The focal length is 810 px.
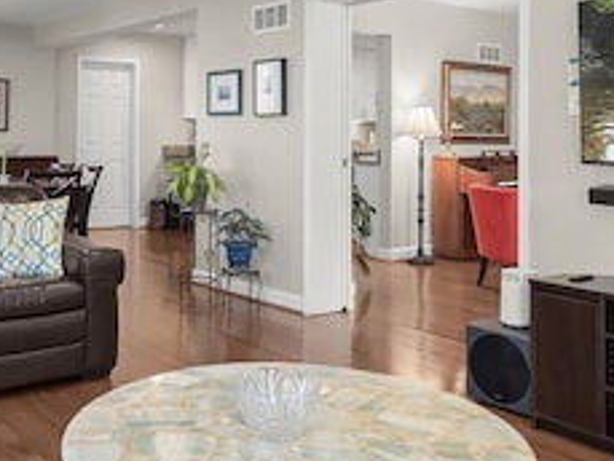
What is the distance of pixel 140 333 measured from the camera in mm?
4728

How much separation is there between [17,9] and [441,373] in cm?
572

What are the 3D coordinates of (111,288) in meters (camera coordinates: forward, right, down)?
(3.81, -0.93, 0.26)

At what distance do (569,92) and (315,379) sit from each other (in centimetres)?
206

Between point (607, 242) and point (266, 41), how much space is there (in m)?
2.62

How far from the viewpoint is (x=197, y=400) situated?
7.43ft

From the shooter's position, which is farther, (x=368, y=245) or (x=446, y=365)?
(x=368, y=245)

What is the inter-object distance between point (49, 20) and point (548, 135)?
246 inches

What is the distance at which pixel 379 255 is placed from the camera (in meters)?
7.57

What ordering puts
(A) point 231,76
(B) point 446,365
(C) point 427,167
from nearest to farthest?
1. (B) point 446,365
2. (A) point 231,76
3. (C) point 427,167

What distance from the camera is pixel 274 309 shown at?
549 centimetres

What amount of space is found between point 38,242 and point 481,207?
3453 millimetres

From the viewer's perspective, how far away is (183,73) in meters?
9.68

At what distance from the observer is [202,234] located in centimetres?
624

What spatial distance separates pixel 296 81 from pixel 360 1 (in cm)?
65

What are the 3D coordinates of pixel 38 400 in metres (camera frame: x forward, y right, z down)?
(3.55, -1.17, 0.73)

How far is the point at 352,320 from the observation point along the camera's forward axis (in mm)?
5256

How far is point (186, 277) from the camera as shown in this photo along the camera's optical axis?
21.3ft

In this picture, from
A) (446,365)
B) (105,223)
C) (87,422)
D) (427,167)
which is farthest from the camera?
(105,223)

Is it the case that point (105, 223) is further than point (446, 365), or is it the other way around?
point (105, 223)

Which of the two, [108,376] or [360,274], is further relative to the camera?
[360,274]

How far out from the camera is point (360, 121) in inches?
308

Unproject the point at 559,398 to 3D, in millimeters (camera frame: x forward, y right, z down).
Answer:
(3397, 934, 611)
